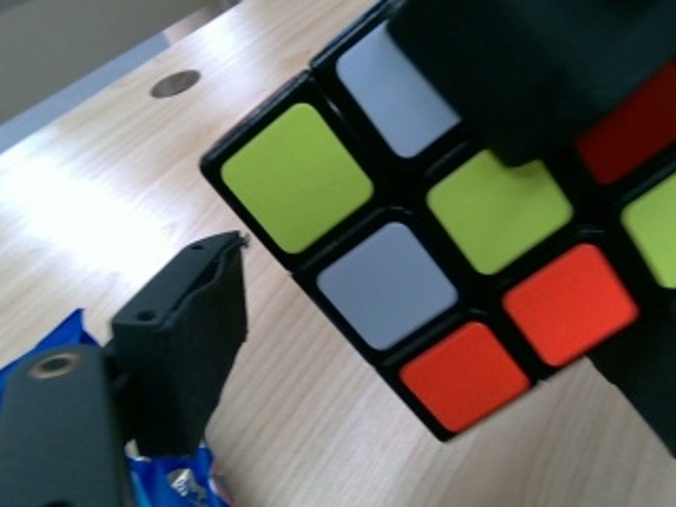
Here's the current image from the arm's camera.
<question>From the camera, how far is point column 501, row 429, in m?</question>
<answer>0.159 m</answer>
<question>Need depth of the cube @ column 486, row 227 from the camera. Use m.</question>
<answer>0.079 m</answer>
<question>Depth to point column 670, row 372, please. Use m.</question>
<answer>0.074 m</answer>
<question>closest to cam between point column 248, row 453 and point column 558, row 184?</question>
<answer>Point column 558, row 184</answer>
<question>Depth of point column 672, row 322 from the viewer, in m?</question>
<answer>0.072 m</answer>
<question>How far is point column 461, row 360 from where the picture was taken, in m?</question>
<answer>0.088 m</answer>
